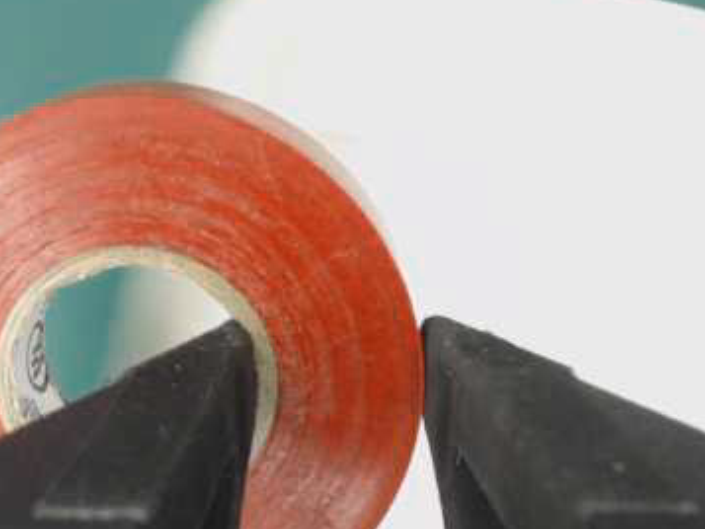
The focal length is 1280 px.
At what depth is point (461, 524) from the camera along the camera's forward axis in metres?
0.129

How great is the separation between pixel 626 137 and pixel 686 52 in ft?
0.095

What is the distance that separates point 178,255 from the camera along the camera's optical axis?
15.5 centimetres

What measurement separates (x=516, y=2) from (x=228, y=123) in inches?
3.81

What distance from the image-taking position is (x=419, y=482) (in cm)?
26.4

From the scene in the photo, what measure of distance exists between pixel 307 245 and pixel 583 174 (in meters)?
0.133

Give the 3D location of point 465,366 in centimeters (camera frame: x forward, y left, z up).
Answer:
(12.6, -1.1, -1.0)

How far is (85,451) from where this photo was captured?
0.100 meters

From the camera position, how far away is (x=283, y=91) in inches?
9.65

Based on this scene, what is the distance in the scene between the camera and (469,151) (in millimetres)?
270

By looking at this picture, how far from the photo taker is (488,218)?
0.890 ft

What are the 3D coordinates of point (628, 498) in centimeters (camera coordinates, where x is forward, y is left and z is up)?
(9.0, -1.9, -1.6)

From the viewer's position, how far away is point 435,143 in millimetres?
268

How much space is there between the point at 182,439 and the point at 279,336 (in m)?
0.054

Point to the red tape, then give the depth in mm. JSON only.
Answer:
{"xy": [143, 328], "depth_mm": 244}

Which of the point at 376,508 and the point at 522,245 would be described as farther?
the point at 522,245

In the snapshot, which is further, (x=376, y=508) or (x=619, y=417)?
(x=376, y=508)

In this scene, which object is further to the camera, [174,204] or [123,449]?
[174,204]
